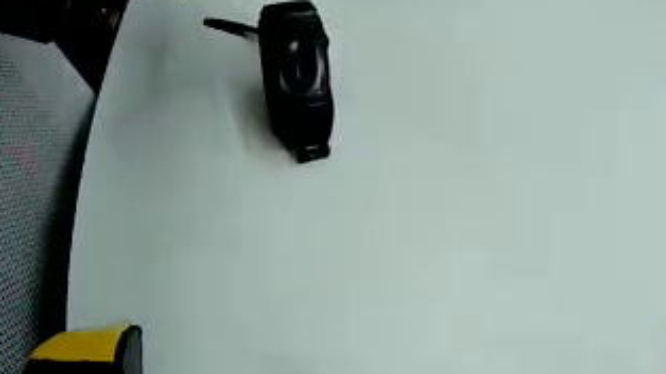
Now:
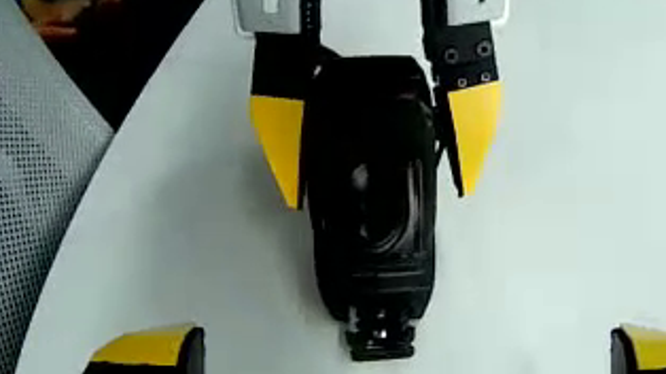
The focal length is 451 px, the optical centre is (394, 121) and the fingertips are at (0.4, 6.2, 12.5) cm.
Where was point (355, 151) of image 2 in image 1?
[290, 33]
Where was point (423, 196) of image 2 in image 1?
[320, 66]
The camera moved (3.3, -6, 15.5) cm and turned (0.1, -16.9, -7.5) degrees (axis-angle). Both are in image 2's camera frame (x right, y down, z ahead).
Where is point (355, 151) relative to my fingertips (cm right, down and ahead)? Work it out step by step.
Same point in image 1: (290, 33)
Lens distortion: too large to triangulate
Depth by eye ≈ 14.0 cm
Right of the camera = (x − centre x) × depth / focal length = (355 − 394) × 14.0 / 451 = -1.2 cm
Down from the camera = (y − centre y) × depth / focal length = (151 − 121) × 14.0 / 451 = 0.9 cm
From the fingertips = (right, down, depth) − fingertips = (-1.2, 0.9, 14.0) − (0.4, 6.2, 12.5) = (-1.6, -5.3, 1.5) cm
Between the fingers? no
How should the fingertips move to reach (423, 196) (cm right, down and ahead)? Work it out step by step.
Same point in image 1: (320, 66)
Lens distortion: small
Without the rotation = (320, 66) rotated by (-0.1, 16.9, 7.5) degrees = (461, 66)
Parallax in y = 66 − 196 = -130 px
Pixels from centre = 66 − 121 = -55 px
Depth = (focal length × move down − pixels from centre × move ahead) / parallax = (451 × (-6) − (-55) × 15.5) / (-130) = (-2706 − (-852.5)) / (-130) = -1853.5 / (-130) = 14.3 cm
Right of the camera = (x − centre x) × depth / focal length = (423 − 394) × 14.3 / 451 = 0.9 cm
Down from the camera = (y − centre y) × depth / focal length = (196 − 121) × 14.3 / 451 = 2.4 cm
From the fingertips = (right, down, depth) − fingertips = (0.9, 2.4, 14.3) − (0.4, 6.2, 12.5) = (0.5, -3.8, 1.8) cm
Between the fingers? no
